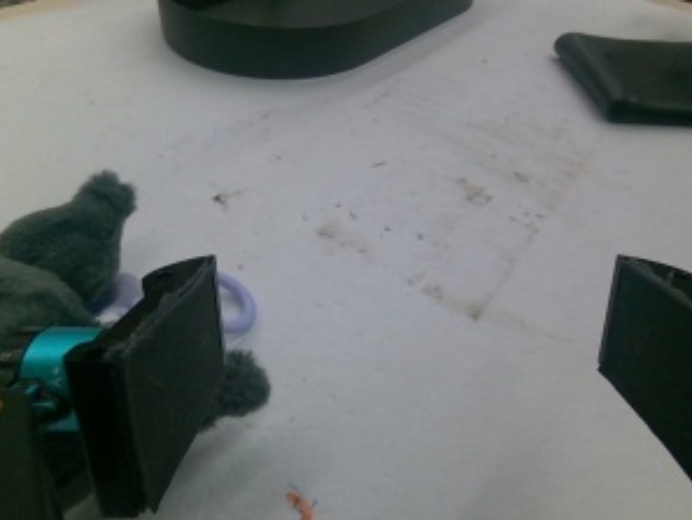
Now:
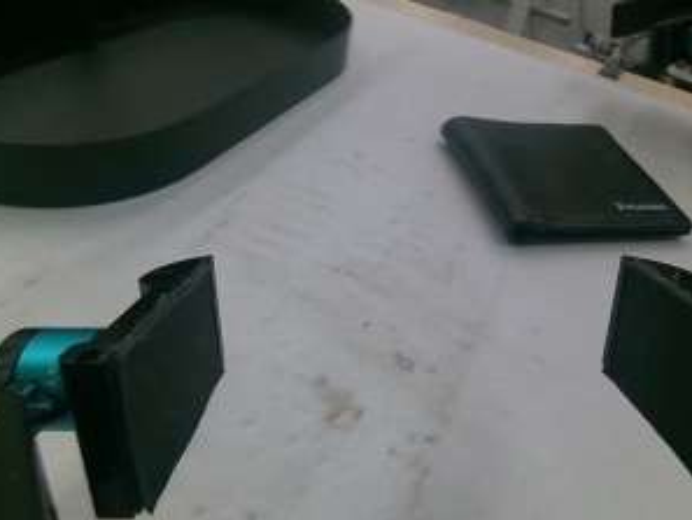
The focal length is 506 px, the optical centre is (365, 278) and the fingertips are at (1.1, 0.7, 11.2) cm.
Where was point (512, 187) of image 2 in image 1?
[613, 77]
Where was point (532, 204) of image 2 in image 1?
[630, 90]
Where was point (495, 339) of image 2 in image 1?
[591, 172]
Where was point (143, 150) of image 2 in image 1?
[332, 38]
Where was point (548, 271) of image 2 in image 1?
[640, 140]
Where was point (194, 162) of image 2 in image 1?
[362, 55]
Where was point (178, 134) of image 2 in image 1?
[355, 30]
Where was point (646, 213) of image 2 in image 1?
out of view
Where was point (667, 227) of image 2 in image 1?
out of view
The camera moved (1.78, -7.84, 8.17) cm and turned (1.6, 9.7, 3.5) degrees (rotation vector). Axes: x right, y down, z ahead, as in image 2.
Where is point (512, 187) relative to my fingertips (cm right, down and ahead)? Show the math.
Match in image 1: (613, 77)
Lens distortion: small
With the camera's turn undone = (613, 77) rotated by (-1.6, -9.7, -3.5) degrees = (501, 94)
Shift in y = 94 - 187 = -93 px
Pixels from centre = 94 - 278 = -184 px
Depth = (focal length × move down - pixels from centre × move ahead) / shift = (506 × (-7.84) - (-184) × 8.17) / (-93) = (-3967.04 - (-1503.28)) / (-93) = -2463.76 / (-93) = 26.5 cm
Right of the camera = (x - centre x) × depth / focal length = (512 - 365) × 26.5 / 506 = 7.7 cm
Down from the camera = (y - centre y) × depth / focal length = (187 - 278) × 26.5 / 506 = -4.8 cm
From the fingertips = (right, down, depth) - fingertips = (7.7, -4.8, 26.5) - (1.1, 0.7, 11.2) = (6.6, -5.5, 15.3) cm
Would closing now pinch that exact spot? no
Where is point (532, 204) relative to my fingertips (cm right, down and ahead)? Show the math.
Match in image 1: (630, 90)
Lens distortion: small
With the camera's turn undone = (630, 90) rotated by (-1.6, -9.7, -3.5) degrees = (517, 106)
Shift in y = 106 - 204 = -98 px
Pixels from centre = 106 - 278 = -172 px
Depth = (focal length × move down - pixels from centre × move ahead) / shift = (506 × (-7.84) - (-172) × 8.17) / (-98) = (-3967.04 - (-1405.24)) / (-98) = -2561.8 / (-98) = 26.1 cm
Right of the camera = (x - centre x) × depth / focal length = (532 - 365) × 26.1 / 506 = 8.6 cm
Down from the camera = (y - centre y) × depth / focal length = (204 - 278) × 26.1 / 506 = -3.8 cm
From the fingertips = (right, down, depth) - fingertips = (8.6, -3.8, 26.1) - (1.1, 0.7, 11.2) = (7.5, -4.5, 14.9) cm
Would closing now pinch that exact spot? no
